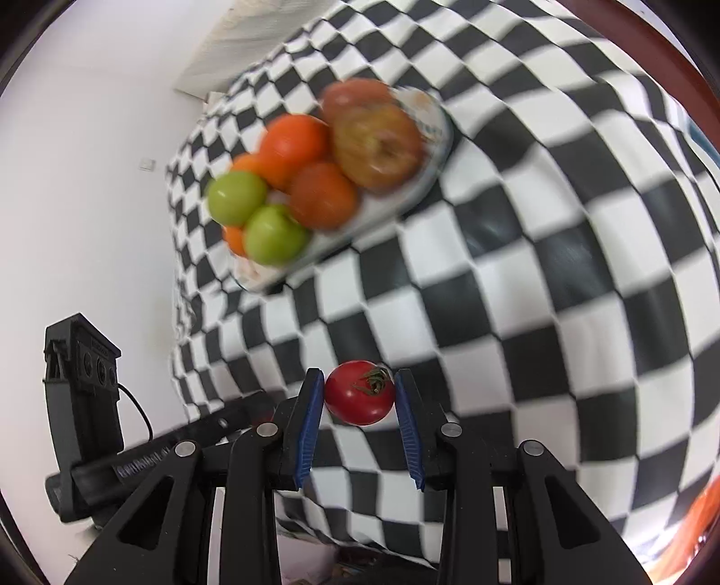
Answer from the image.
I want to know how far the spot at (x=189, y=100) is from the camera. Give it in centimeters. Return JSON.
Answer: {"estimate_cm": 121.1}
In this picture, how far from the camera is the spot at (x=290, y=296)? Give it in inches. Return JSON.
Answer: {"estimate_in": 9.9}
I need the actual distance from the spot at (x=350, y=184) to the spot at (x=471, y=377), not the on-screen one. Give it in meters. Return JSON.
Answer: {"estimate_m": 0.163}
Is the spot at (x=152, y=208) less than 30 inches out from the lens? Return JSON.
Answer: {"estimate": false}
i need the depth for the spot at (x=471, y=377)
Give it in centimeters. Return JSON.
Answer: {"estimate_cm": 15.9}
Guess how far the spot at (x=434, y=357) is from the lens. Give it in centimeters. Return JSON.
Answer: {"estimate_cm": 17.5}
